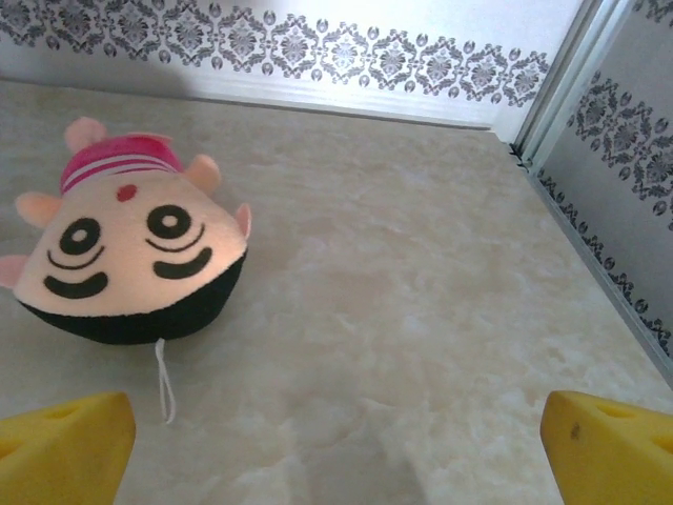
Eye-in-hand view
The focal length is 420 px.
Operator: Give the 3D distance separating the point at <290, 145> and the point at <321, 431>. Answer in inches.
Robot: My estimate is 12.5 inches.
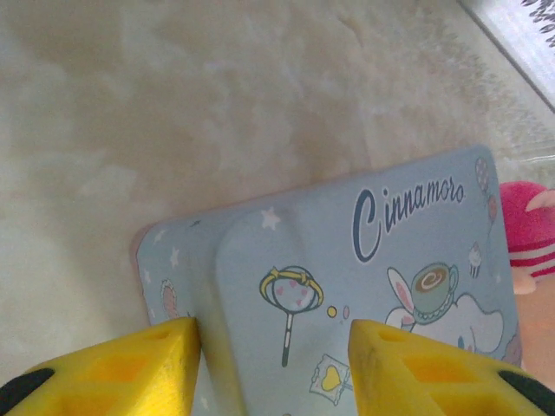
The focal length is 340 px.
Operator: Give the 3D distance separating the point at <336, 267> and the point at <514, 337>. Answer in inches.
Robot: My estimate is 5.8 inches.
